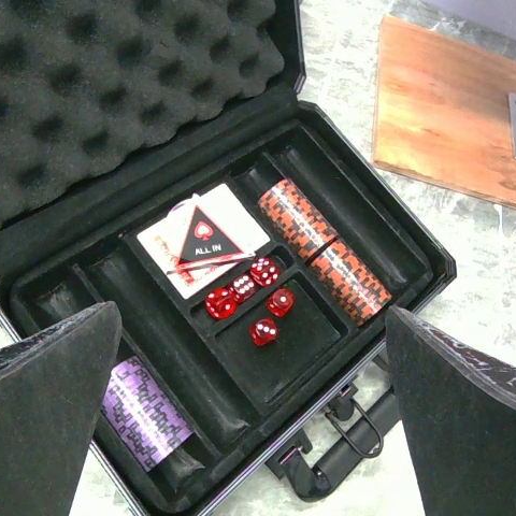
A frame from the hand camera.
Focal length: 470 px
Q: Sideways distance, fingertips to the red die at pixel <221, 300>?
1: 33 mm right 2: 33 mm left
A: 2: 33 mm left
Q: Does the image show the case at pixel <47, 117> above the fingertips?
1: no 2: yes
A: 2: yes
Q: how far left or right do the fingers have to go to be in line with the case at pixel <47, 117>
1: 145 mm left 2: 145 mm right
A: 1: 145 mm left
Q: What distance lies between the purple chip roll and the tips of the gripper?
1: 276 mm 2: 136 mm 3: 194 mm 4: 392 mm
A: 3: 194 mm
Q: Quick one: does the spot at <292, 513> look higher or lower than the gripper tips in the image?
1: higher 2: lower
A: 2: lower
